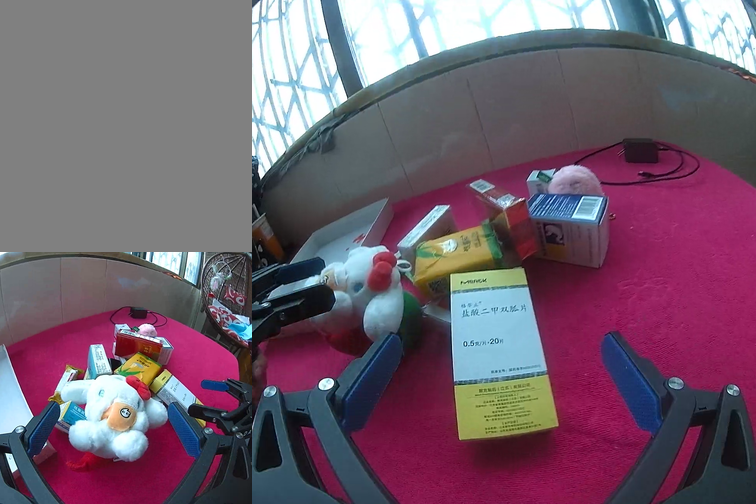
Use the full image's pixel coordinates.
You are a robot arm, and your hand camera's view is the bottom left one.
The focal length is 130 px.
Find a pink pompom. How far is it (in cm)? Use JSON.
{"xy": [147, 330], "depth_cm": 29.8}
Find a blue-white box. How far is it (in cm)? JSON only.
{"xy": [97, 361], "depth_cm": 20.2}
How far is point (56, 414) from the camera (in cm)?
10.2
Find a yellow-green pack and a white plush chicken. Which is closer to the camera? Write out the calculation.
Yellow-green pack: at (138, 367), depth ≈ 20.5 cm
White plush chicken: at (115, 415), depth ≈ 9.9 cm
Compare the depths: 9.9 < 20.5
Closer: white plush chicken
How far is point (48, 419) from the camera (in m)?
0.09
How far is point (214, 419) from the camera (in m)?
0.11
